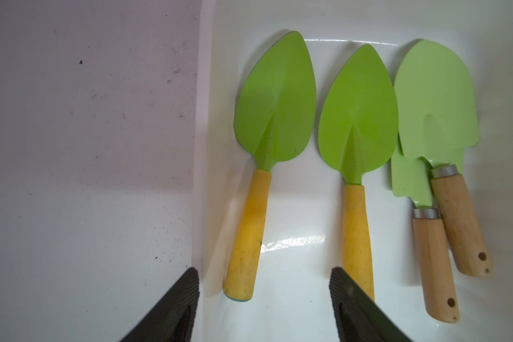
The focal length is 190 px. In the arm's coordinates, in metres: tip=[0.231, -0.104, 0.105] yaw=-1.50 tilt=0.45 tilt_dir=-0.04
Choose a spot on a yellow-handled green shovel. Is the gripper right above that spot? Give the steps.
Yellow-handled green shovel: pixel (263, 174)
Spot straight below the gripper: (259, 236)
Error right in the image ≈ 0.004 m
Error up in the image ≈ 0.047 m
Image right, in the arm's axes = (cos(yaw), sin(yaw)) = (cos(-1.50), sin(-1.50)) = (0.071, -0.997)
Image up, in the arm's axes = (-sin(yaw), cos(yaw)) = (0.997, 0.071)
Move = error right × image right + error up × image up = 0.004 × (0.071, -0.997) + 0.047 × (0.997, 0.071) = (0.047, -0.001) m
Goal = tip + move = (0.231, -0.104) + (0.047, -0.001) = (0.278, -0.105) m
Length of the move = √(0.047² + (-0.001)²) = 0.047 m
Lined up (within 0.02 m)? 0.047 ≥ 0.02, so no
